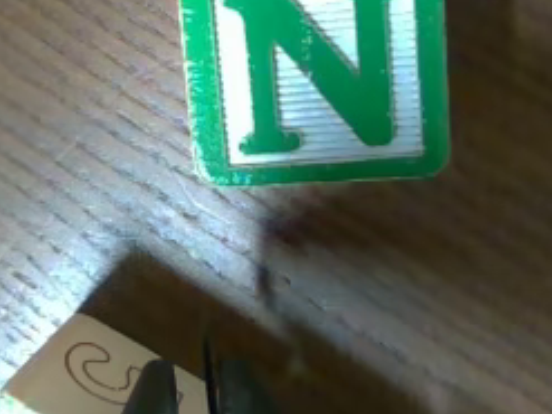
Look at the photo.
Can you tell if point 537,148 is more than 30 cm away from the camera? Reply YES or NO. NO
